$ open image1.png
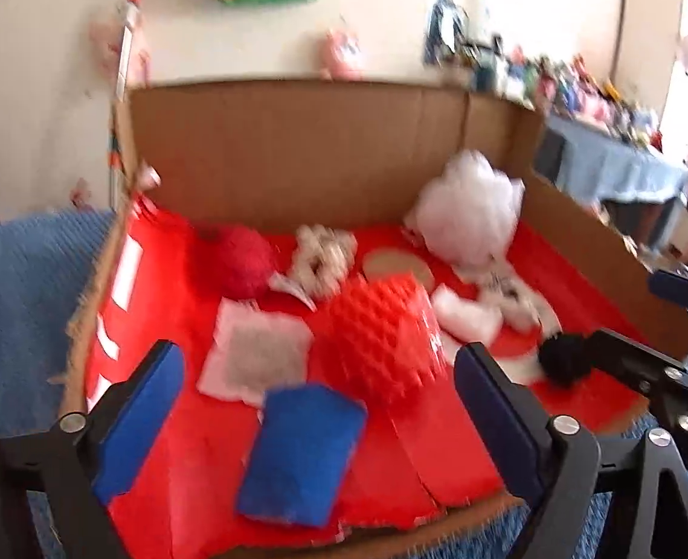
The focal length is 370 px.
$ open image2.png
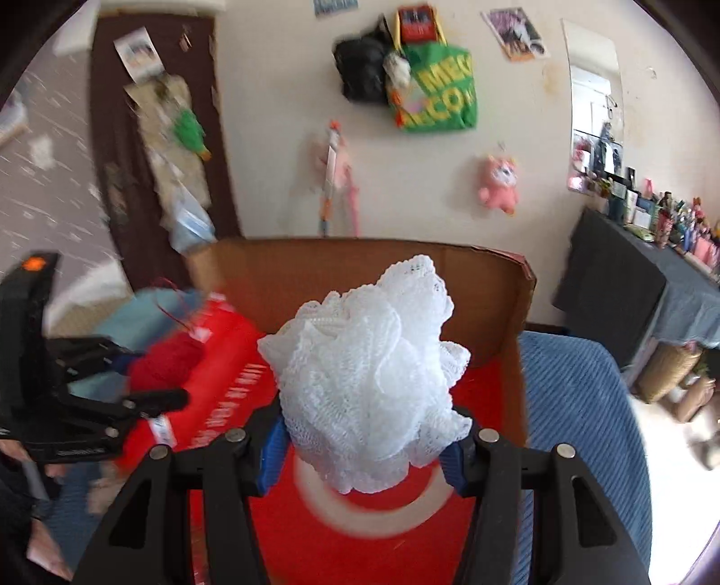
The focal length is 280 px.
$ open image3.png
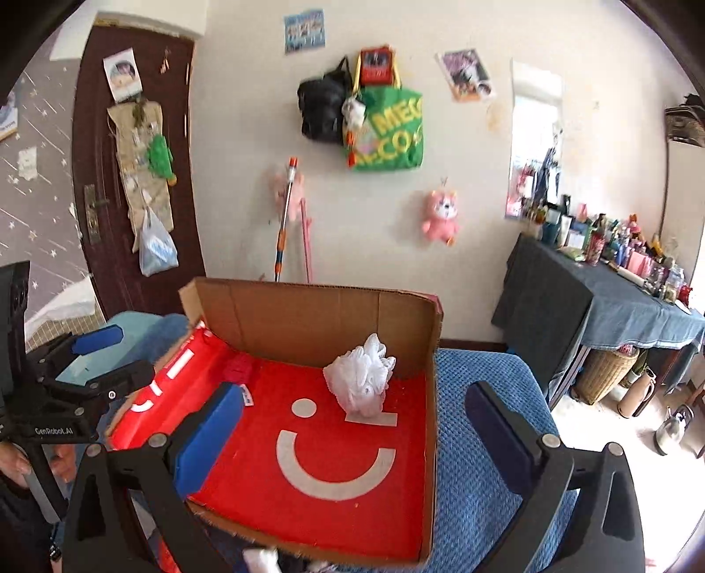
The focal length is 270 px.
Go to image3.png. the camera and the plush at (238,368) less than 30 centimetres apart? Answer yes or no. No.
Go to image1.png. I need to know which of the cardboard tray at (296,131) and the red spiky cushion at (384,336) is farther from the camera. The cardboard tray.
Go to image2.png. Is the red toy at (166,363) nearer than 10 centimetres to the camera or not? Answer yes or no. No.
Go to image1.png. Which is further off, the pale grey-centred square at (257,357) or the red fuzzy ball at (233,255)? The red fuzzy ball.
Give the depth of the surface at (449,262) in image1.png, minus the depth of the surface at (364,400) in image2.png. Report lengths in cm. 23.9 centimetres.
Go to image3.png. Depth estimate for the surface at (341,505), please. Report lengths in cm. 21.9 centimetres.
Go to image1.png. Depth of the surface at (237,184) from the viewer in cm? 27.9 centimetres.
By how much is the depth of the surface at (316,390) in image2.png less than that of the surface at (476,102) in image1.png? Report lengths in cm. 21.6 centimetres.
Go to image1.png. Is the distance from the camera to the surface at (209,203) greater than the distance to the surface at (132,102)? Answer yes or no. Yes.
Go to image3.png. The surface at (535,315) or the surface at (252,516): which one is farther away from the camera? The surface at (535,315).
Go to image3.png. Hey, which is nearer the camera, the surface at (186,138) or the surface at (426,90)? The surface at (426,90).
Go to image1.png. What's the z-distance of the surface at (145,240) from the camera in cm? 23.3 centimetres.
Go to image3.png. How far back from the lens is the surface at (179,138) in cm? 107.8 centimetres.
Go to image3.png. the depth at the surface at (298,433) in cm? 29.7 centimetres.
